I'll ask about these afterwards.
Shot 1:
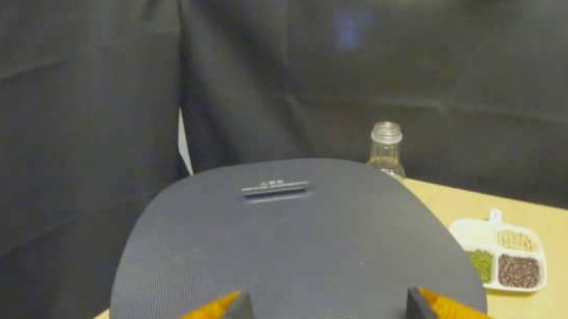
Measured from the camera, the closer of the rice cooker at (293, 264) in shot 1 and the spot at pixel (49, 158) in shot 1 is the rice cooker at (293, 264) in shot 1.
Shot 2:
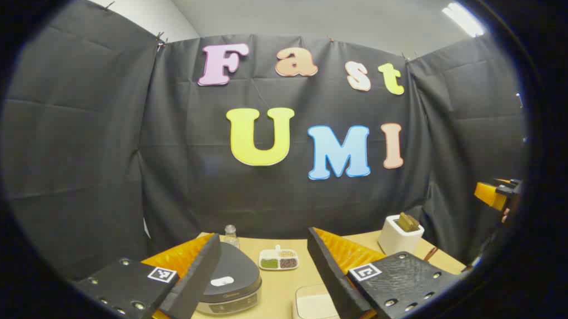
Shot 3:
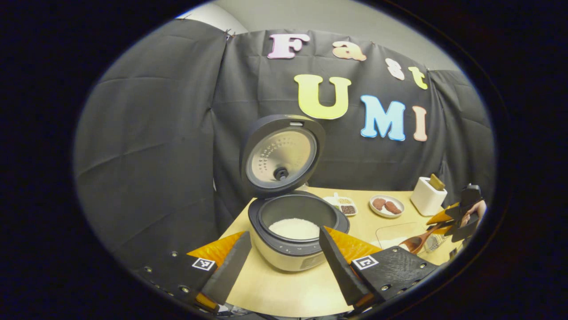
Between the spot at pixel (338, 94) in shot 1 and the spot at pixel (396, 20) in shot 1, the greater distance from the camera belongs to the spot at pixel (338, 94) in shot 1.
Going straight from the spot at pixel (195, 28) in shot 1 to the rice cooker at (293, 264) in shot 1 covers seventy-seven centimetres.
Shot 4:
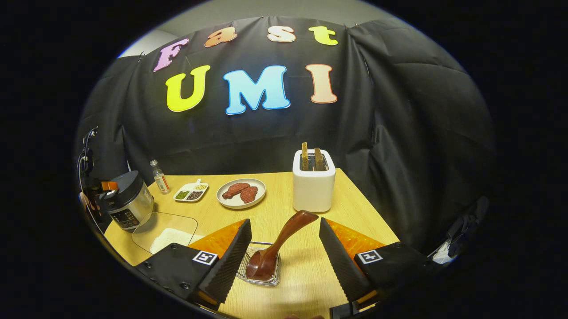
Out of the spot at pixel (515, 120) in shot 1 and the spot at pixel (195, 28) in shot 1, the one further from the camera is the spot at pixel (195, 28) in shot 1.
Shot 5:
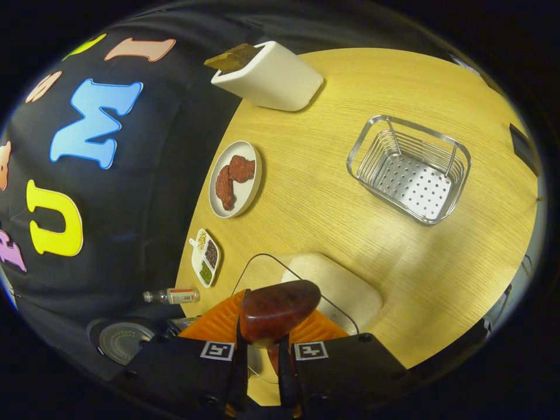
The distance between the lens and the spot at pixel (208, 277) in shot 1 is nineteen centimetres.
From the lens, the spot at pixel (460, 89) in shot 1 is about fifty-five centimetres away.
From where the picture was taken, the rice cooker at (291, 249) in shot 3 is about twenty-four centimetres away.
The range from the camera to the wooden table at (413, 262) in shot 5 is eighteen centimetres.
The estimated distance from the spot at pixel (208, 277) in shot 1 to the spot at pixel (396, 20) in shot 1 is sixty centimetres.
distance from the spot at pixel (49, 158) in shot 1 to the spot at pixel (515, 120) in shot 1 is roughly ninety-seven centimetres
